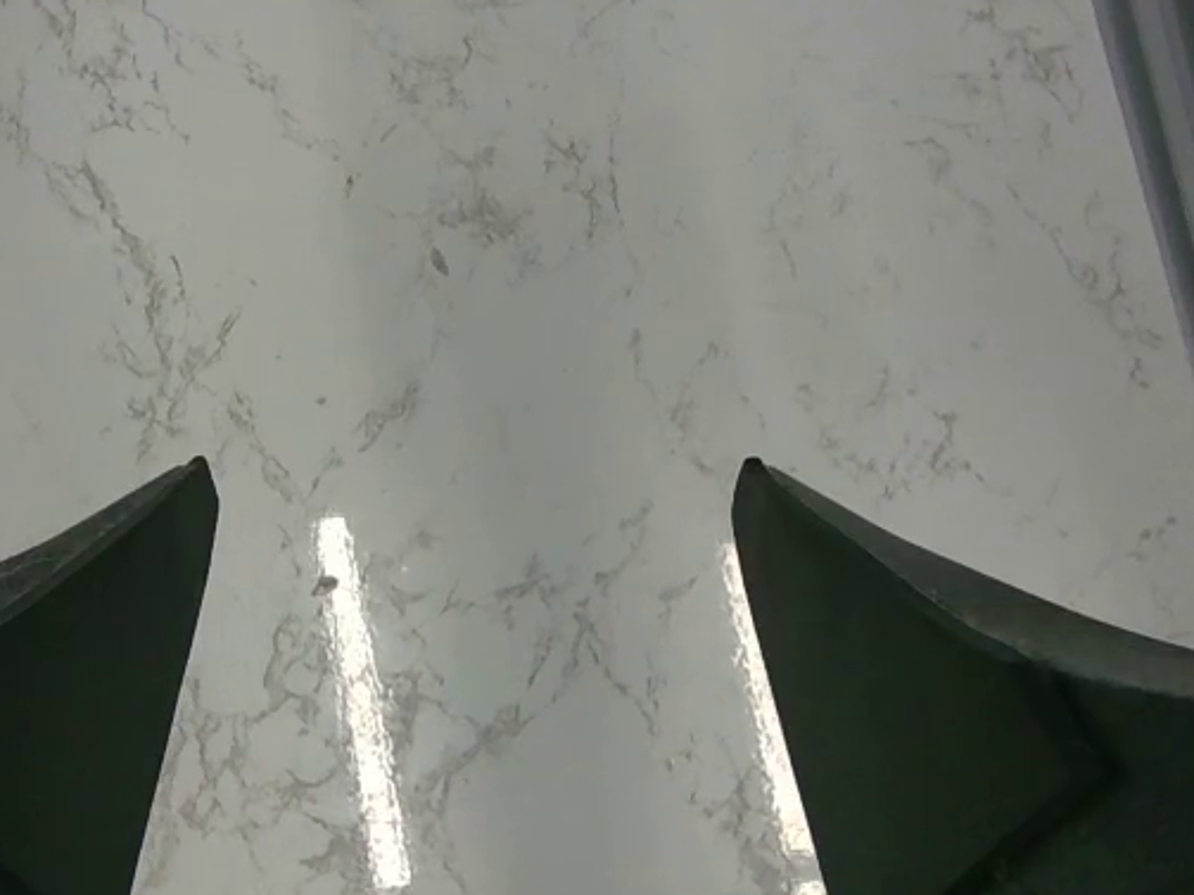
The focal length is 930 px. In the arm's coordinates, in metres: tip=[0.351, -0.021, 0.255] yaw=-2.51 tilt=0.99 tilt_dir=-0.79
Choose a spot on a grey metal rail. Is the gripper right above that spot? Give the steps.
Grey metal rail: at (1152, 48)
Going straight down, the gripper lands at: (604, 467)
Offset right in the picture ≈ 0.217 m
Offset up in the picture ≈ 0.162 m
Picture right, in the arm's axes = (cos(yaw), sin(yaw)) = (cos(-2.51), sin(-2.51)) = (-0.807, -0.590)
Picture up, in the arm's axes = (-sin(yaw), cos(yaw)) = (0.590, -0.807)
Move = offset right × picture right + offset up × picture up = 0.217 × (-0.807, -0.590) + 0.162 × (0.590, -0.807) = (-0.080, -0.259) m
New position = tip + move = (0.351, -0.021) + (-0.080, -0.259) = (0.271, -0.280) m
Length of the move = √((-0.080)² + (-0.259)²) = 0.271 m
Lined up (within 0.02 m)? 0.271 ≥ 0.02, so no
